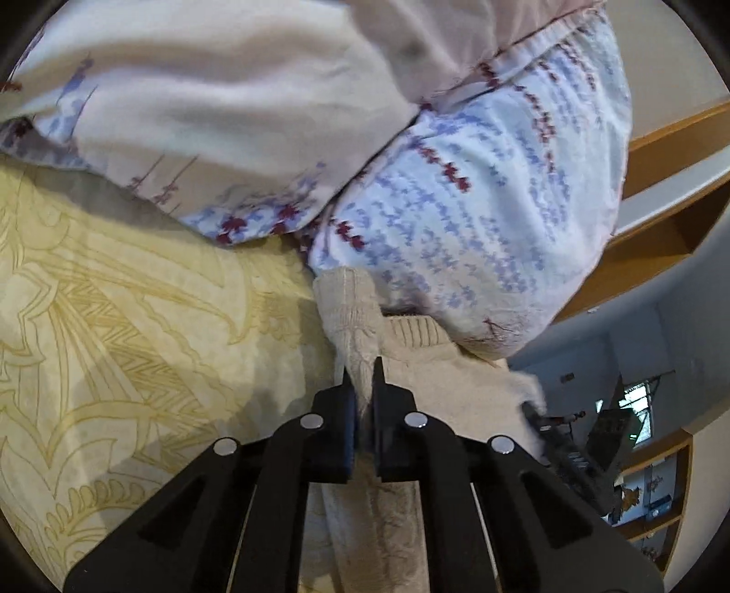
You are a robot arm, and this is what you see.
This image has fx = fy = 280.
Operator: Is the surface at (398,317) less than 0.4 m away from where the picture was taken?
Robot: yes
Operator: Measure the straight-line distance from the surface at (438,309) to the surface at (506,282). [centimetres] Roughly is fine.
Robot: about 6 cm
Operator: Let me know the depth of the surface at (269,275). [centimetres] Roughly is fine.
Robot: about 14 cm
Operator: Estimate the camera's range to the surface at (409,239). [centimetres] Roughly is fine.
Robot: about 15 cm
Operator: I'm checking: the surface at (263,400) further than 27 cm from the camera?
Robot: no
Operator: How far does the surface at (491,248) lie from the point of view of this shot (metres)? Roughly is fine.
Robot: about 0.17 m
